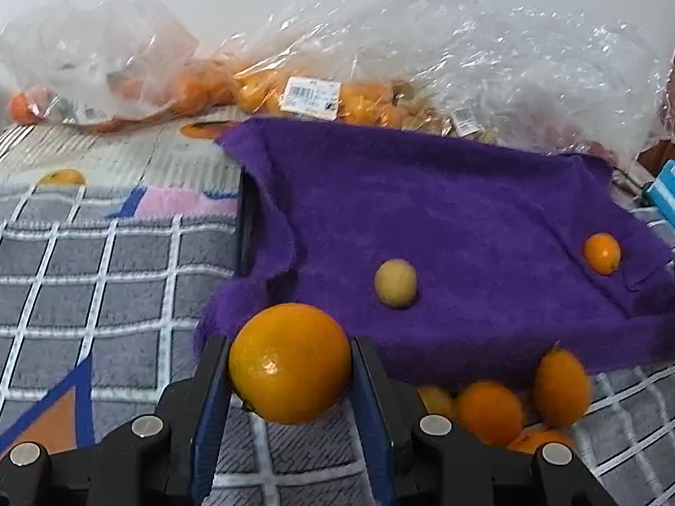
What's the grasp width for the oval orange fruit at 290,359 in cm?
To fit around the oval orange fruit at 290,359, the fingers should spread 3.2 cm.
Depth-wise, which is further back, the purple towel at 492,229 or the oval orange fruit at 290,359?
Between the oval orange fruit at 290,359 and the purple towel at 492,229, the one that lies farther from the camera is the purple towel.
